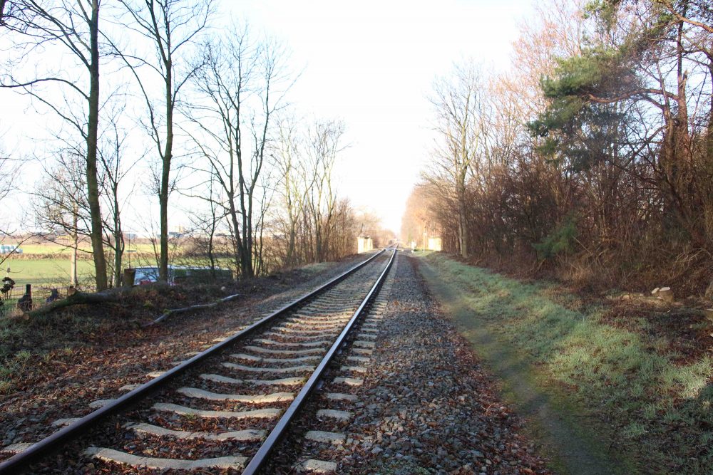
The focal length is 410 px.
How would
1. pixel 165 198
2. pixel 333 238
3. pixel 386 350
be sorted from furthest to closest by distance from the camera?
pixel 333 238, pixel 165 198, pixel 386 350

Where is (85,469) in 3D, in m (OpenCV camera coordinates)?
(-2.05, 1.76, 3.09)

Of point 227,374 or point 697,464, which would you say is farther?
point 227,374

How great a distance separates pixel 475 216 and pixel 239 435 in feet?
76.0

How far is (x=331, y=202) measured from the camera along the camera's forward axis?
40.3 metres

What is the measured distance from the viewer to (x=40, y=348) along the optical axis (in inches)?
239

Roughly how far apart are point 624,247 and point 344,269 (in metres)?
16.9

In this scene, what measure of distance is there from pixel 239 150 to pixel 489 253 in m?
14.8

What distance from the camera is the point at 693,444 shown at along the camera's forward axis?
3758 mm

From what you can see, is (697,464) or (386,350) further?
(386,350)

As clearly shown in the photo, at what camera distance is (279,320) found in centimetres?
857

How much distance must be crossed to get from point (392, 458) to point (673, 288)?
736 centimetres

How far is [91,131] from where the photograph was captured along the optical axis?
10367mm

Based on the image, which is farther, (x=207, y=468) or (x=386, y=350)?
(x=386, y=350)

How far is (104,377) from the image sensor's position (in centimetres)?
512

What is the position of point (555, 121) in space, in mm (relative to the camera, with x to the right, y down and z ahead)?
(5637, -3287, 11562)

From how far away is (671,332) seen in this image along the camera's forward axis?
19.8ft

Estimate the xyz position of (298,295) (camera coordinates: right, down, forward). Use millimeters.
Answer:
(-1821, 1810, 12812)

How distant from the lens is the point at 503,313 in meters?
10.5

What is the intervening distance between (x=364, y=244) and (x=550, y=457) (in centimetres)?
5883

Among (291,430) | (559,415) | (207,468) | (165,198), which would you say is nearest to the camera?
(207,468)

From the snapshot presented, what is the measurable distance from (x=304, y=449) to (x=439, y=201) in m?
34.2

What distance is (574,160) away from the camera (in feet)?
39.6
